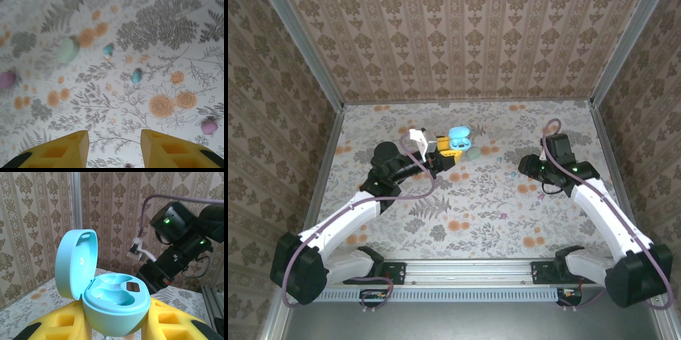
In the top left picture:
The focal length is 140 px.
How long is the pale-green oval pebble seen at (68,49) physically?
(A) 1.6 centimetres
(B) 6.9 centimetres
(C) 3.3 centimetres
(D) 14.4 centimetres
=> (B)
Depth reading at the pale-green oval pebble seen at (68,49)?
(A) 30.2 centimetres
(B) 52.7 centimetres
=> (A)
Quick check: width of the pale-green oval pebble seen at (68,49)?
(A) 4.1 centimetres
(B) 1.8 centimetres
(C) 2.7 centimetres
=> (A)
